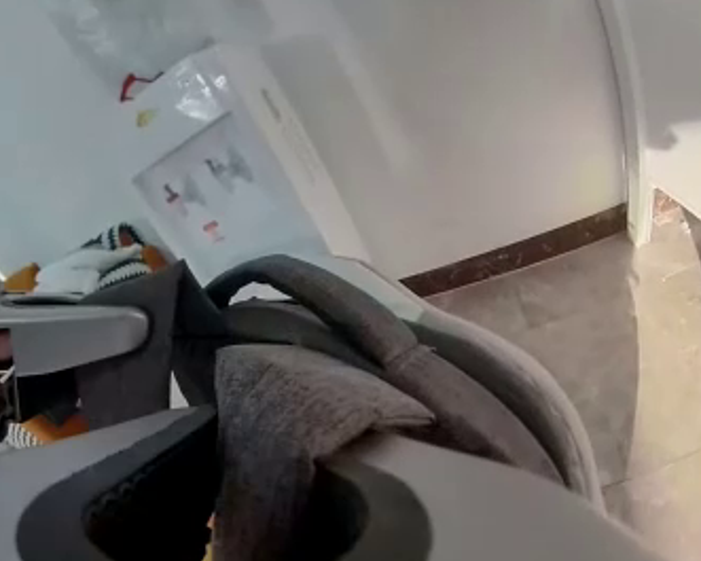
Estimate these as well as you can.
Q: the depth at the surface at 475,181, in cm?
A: 79.1 centimeters
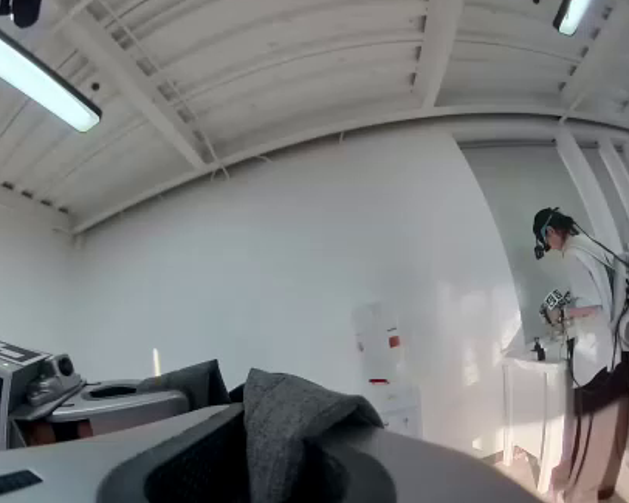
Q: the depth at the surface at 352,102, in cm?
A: 181.4 centimeters
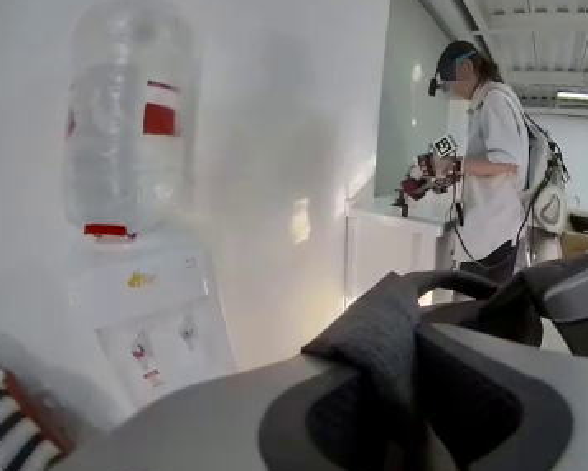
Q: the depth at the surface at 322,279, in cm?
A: 122.5 centimeters
